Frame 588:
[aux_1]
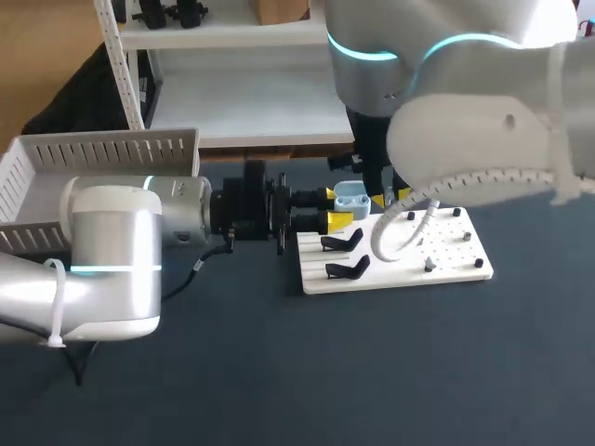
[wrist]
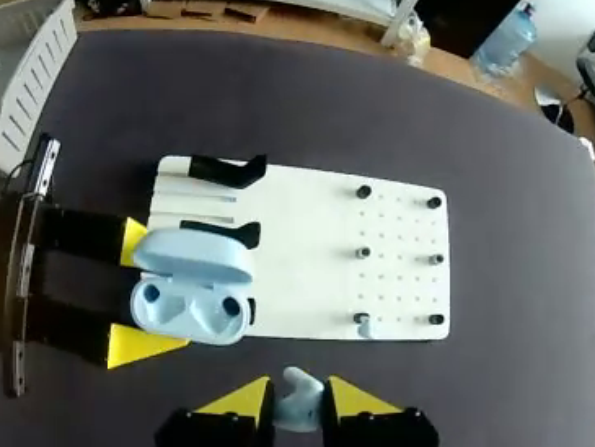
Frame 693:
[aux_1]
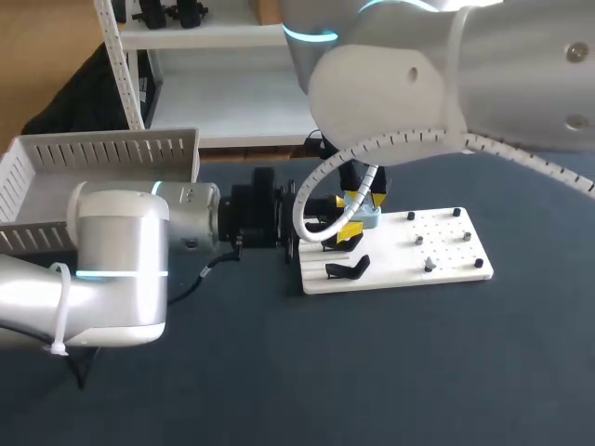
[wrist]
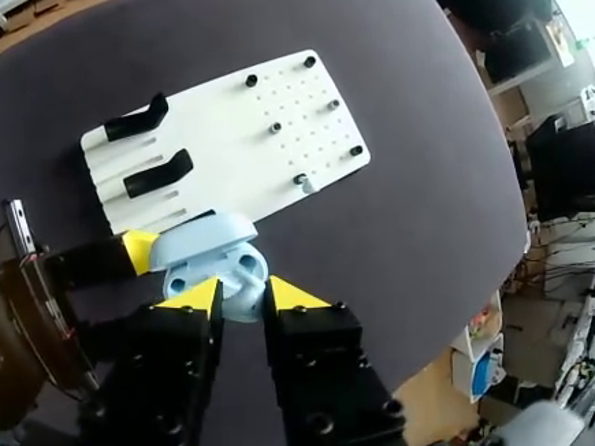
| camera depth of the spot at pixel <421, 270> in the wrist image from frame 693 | 381 millimetres |
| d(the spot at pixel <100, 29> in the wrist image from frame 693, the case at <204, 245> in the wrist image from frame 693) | 335 millimetres |
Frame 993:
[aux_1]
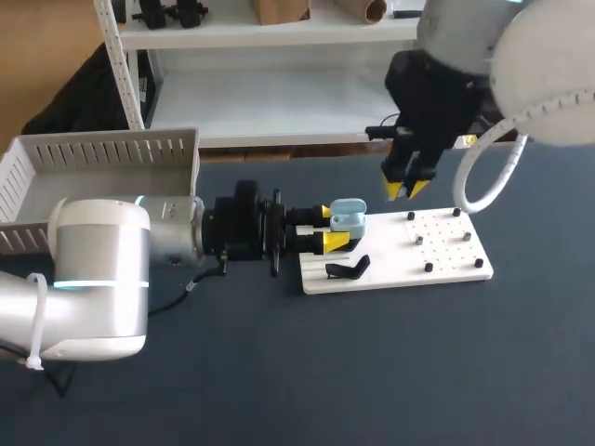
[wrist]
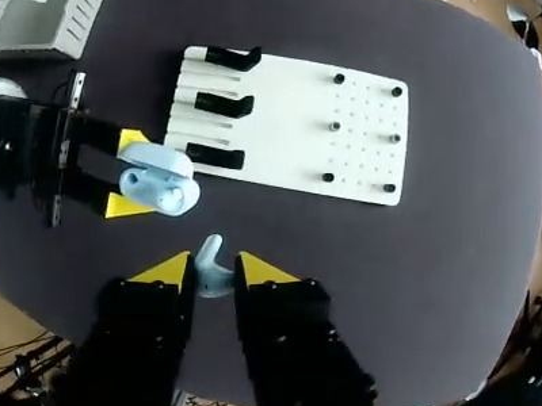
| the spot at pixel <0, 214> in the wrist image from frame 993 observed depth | 327 millimetres |
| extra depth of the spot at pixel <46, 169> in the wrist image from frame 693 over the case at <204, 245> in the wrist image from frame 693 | 111 millimetres |
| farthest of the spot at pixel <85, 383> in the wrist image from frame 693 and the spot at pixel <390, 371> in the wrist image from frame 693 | the spot at pixel <390, 371> in the wrist image from frame 693 |
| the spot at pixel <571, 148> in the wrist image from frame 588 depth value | 448 millimetres |
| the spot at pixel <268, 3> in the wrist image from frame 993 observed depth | 323 millimetres |
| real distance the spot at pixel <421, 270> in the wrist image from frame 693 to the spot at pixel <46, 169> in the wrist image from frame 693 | 487 millimetres |
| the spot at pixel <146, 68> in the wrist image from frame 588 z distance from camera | 349 millimetres |
